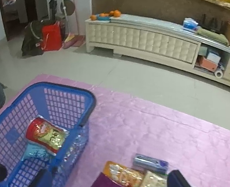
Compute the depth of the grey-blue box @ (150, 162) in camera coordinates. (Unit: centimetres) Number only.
32.6
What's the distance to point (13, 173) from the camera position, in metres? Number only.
0.297
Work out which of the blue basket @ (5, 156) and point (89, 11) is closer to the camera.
blue basket @ (5, 156)
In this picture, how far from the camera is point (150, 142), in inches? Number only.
15.4
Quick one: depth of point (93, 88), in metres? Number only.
0.552
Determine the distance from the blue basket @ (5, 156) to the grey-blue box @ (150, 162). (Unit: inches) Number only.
12.6
